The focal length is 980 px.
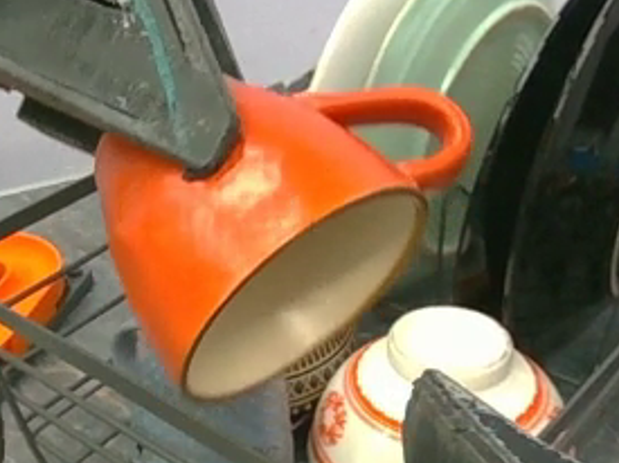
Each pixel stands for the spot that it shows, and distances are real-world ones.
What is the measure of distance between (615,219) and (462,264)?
0.065 meters

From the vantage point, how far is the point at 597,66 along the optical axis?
38.2 cm

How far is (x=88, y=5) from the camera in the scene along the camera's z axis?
0.190 m

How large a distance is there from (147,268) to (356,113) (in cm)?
6.1

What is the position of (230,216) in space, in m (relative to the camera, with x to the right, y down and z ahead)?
(-0.015, -0.003, 0.179)

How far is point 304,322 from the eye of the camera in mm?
213

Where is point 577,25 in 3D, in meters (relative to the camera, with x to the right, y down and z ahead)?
(0.105, -0.081, 0.402)

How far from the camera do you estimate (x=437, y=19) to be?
0.446 meters

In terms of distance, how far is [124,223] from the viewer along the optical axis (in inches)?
7.60

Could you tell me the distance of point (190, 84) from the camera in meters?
0.183

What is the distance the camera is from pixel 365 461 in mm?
375

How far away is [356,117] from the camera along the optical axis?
8.58 inches

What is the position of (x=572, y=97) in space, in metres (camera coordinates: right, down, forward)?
(0.098, -0.050, 0.380)

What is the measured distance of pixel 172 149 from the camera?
0.182 m

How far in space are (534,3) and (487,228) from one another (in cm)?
13.8

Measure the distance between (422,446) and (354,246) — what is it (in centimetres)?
7.6
